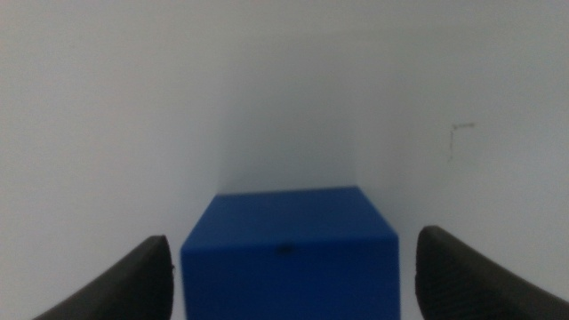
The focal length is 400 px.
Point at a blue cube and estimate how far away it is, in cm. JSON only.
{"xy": [289, 258], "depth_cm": 10.6}
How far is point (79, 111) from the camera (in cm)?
14.8
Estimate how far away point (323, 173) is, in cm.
15.1
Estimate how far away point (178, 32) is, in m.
0.145
